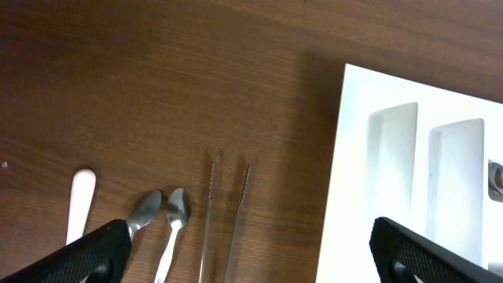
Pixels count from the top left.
Does the white handle at pixel (165, 262) appear somewhere other than left of the photo's centre?
no
A caption banner slides in from one edge of the photo. From which edge, bottom or top, must it come to cover the spoon at pixel (142, 215) before the white handle at pixel (165, 262)?
top
To keep clear of the spoon at pixel (142, 215), should the operator jog the gripper to the left or right, as seen in the camera image?
right
